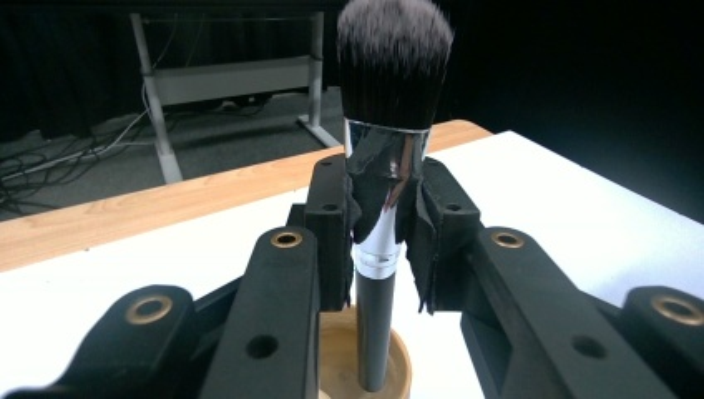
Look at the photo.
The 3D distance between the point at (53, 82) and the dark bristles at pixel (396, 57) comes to 6.7 ft.
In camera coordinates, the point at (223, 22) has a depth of 5.6 ft.
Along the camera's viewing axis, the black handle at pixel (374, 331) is 0.4 ft out.
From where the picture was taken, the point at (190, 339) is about 0.2 ft away.
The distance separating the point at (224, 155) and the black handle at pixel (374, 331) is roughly 5.6 ft.
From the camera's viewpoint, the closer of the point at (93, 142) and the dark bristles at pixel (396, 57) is the dark bristles at pixel (396, 57).
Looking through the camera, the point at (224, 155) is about 5.6 ft away.
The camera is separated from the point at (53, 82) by 5.1 ft.
